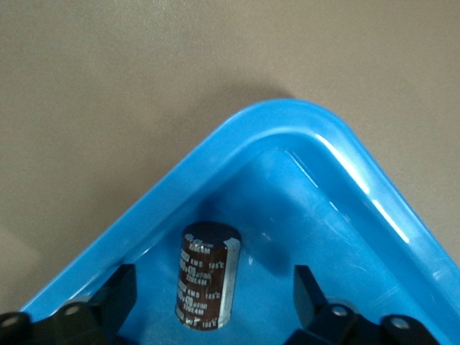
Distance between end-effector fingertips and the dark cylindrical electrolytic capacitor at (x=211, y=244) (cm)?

Distance is 4.8 cm.

